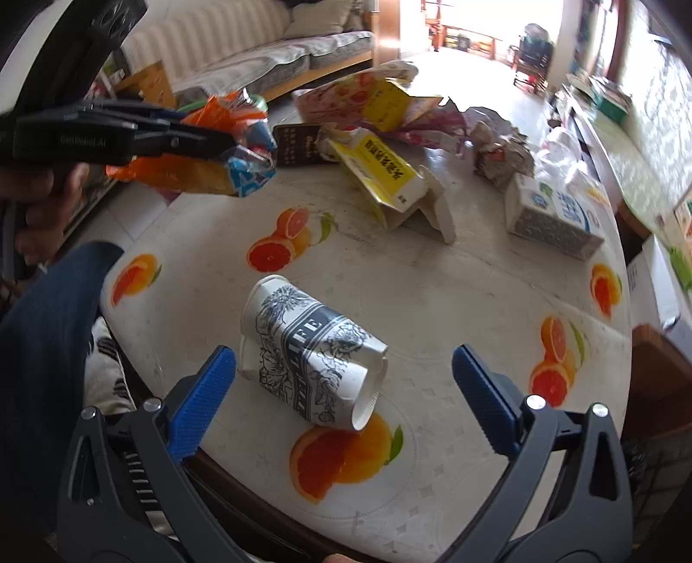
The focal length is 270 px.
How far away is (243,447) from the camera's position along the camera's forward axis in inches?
5.22

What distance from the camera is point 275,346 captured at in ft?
0.45

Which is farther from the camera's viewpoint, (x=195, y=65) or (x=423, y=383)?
(x=195, y=65)

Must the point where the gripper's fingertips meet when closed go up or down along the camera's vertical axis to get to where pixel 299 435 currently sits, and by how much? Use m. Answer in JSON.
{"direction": "down", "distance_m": 0.063}

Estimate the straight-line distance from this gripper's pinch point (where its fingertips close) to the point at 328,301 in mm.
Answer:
61

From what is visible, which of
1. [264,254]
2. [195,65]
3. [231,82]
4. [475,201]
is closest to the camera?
[264,254]

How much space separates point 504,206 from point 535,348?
14.9 cm

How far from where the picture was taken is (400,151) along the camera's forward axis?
0.29 metres

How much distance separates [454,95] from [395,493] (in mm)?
2131

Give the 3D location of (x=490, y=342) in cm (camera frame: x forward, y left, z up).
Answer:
(16.3, -10.3, -5.0)

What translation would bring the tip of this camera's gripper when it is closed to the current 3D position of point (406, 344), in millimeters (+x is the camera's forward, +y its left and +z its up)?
(39, -40, -12)

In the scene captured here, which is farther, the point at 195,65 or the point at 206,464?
the point at 195,65

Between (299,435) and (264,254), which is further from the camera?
(264,254)

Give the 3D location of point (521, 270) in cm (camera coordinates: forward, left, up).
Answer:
(19.4, -15.4, 0.1)

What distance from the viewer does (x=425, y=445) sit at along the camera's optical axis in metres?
0.13

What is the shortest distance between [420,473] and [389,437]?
0.03m

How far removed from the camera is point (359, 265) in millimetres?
204

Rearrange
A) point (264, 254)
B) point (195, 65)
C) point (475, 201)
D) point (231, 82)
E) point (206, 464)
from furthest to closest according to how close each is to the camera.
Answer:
point (195, 65), point (231, 82), point (475, 201), point (264, 254), point (206, 464)

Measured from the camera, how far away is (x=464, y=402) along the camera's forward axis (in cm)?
14.4

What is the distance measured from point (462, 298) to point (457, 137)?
0.17 m

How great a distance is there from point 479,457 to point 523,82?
3.47 meters

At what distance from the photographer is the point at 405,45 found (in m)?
2.07

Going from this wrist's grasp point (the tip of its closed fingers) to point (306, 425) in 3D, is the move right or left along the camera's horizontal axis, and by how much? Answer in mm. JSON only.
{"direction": "left", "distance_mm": 24}

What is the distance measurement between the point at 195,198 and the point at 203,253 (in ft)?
0.31

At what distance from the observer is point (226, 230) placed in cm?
23.3

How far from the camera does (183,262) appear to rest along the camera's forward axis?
216 millimetres

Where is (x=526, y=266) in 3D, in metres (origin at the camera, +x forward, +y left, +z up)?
(0.195, -0.160, 0.004)
